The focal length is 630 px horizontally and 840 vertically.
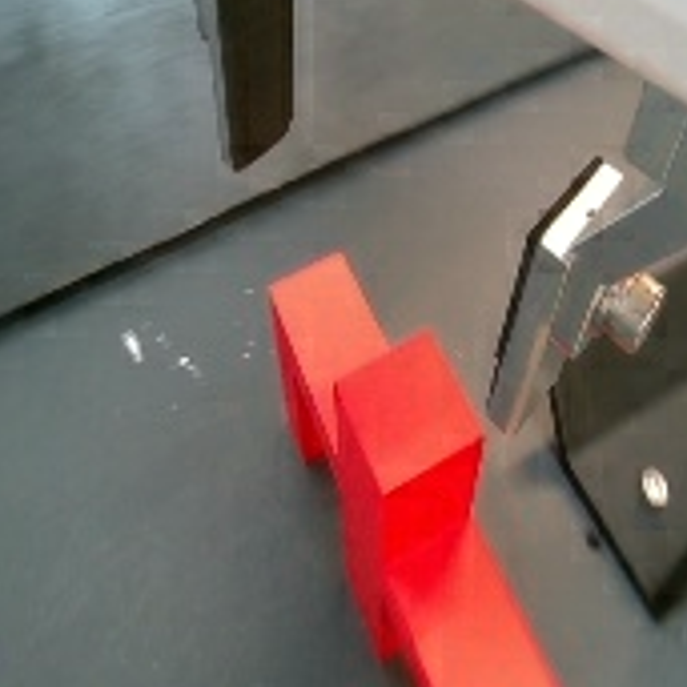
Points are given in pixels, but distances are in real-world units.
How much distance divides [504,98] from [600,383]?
178 mm

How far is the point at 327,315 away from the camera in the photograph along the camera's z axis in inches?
8.99

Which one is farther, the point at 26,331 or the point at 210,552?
the point at 26,331

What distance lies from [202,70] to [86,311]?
0.11 m

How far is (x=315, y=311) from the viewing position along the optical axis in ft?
0.75

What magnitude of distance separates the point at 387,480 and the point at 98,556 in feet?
0.52

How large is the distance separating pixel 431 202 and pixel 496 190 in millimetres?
37

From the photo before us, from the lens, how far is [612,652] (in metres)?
0.23

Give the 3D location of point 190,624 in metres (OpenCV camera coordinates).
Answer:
(-0.060, 0.083, 0.244)

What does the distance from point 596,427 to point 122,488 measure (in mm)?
206

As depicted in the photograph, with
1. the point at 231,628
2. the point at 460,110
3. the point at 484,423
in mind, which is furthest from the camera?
the point at 460,110

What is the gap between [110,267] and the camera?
335 millimetres

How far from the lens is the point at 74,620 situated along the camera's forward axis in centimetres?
24.6

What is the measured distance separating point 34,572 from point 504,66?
0.33 metres

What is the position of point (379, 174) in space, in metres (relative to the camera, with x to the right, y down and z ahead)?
(0.021, -0.072, 0.363)

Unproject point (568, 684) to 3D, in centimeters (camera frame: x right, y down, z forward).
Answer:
(8.3, 9.4, 22.8)

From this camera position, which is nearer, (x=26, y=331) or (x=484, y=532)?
(x=484, y=532)

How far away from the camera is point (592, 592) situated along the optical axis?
244 millimetres

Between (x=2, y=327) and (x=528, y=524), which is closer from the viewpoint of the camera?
(x=528, y=524)

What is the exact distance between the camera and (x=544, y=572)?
24.9 centimetres

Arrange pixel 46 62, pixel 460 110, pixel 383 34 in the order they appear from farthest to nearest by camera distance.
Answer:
pixel 460 110, pixel 383 34, pixel 46 62

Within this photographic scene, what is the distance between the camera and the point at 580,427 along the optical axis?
0.26m

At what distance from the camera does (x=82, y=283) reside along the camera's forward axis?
13.08 inches
